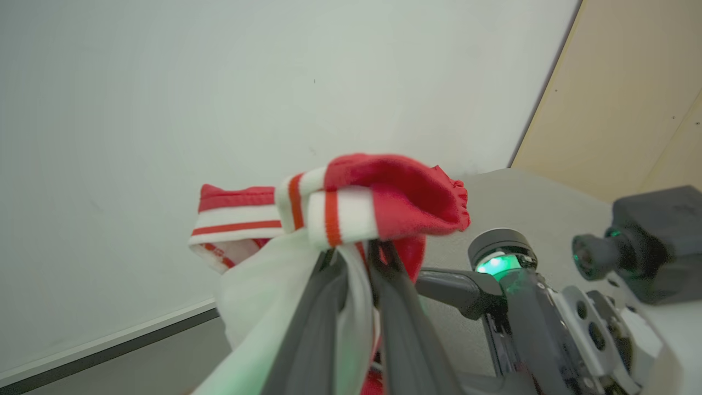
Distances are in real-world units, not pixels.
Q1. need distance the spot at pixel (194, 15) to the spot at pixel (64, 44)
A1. 18.0 cm

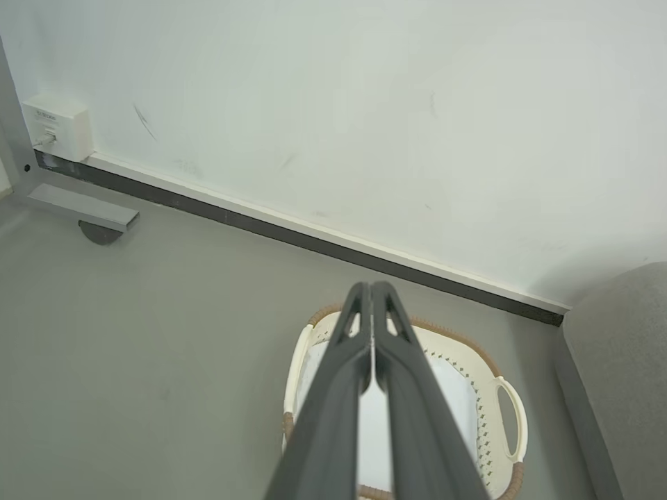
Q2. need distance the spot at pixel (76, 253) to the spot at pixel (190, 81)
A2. 35.7 cm

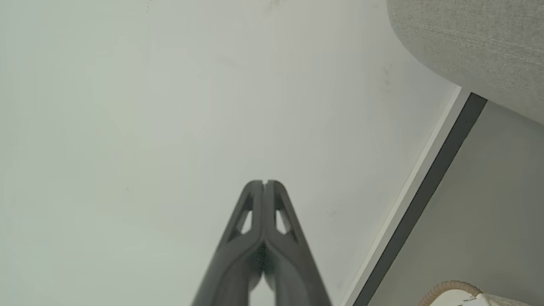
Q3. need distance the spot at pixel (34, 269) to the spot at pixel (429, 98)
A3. 86.9 cm

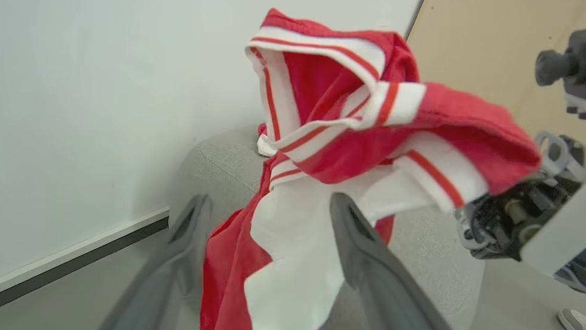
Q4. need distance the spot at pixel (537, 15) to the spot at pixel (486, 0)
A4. 19.3 cm

